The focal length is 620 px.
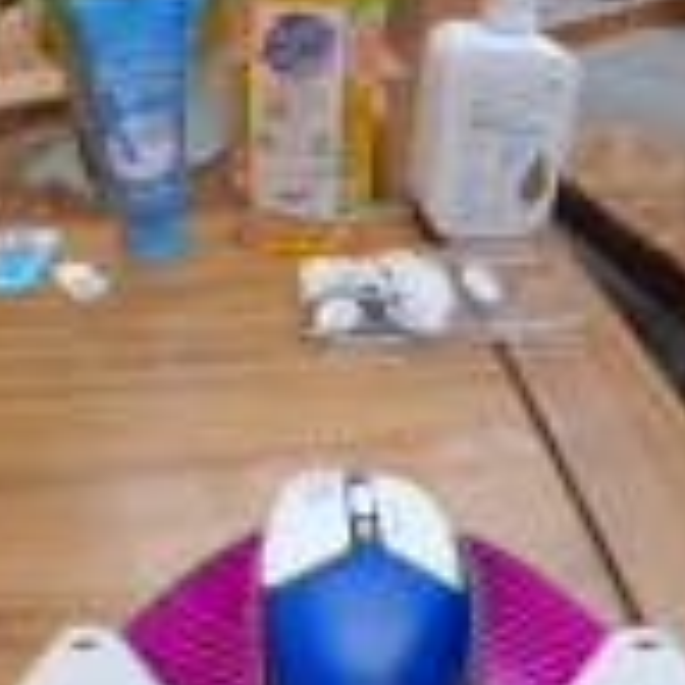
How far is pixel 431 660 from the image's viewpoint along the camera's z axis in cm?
12.7

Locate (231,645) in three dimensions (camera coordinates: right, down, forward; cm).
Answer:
(-2.1, 5.8, 10.8)

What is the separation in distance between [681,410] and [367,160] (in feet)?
0.702

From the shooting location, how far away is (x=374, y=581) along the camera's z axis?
0.135 meters

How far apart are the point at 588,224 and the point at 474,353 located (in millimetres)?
628

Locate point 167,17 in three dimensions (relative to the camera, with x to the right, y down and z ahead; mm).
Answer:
(-91, -165, 280)

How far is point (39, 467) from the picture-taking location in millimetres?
235

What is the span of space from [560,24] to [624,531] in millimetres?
1007

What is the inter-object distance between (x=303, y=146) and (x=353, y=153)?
28mm

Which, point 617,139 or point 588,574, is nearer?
point 588,574

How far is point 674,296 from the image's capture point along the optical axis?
2.363 ft

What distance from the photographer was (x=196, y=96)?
723 mm

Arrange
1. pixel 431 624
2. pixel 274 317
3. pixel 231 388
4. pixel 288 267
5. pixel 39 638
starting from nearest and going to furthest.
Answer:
pixel 431 624 → pixel 39 638 → pixel 231 388 → pixel 274 317 → pixel 288 267

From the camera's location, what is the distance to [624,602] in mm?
200

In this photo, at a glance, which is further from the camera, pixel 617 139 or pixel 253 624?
pixel 617 139

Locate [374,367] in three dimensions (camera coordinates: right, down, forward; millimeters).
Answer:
(15, 12, 294)

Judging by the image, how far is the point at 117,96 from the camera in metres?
0.291

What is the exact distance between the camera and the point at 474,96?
0.316m

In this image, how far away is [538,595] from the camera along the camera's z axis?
0.406 ft

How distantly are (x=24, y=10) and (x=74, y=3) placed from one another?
0.414 metres

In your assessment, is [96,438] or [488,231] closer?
[96,438]

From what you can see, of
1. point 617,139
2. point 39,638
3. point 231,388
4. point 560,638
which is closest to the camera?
point 560,638

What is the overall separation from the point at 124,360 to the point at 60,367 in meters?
0.033
